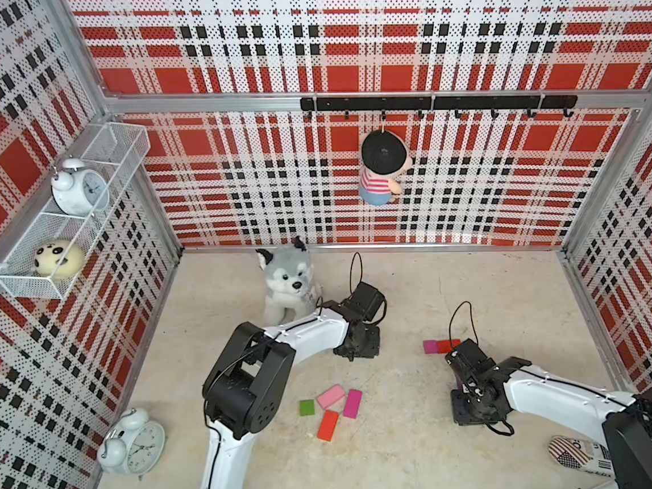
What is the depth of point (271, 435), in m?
0.89
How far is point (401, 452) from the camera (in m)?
0.86
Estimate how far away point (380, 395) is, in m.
0.94
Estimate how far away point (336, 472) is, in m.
0.84
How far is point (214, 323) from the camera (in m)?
1.08
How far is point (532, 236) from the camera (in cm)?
125.7
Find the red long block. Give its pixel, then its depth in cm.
(329, 420), 90.1 cm
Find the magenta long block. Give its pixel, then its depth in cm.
(353, 402), 93.4 cm
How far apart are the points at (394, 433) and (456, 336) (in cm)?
30.6
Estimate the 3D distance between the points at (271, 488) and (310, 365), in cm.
27.8
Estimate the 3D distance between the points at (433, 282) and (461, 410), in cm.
42.4
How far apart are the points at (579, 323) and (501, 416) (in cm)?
42.5
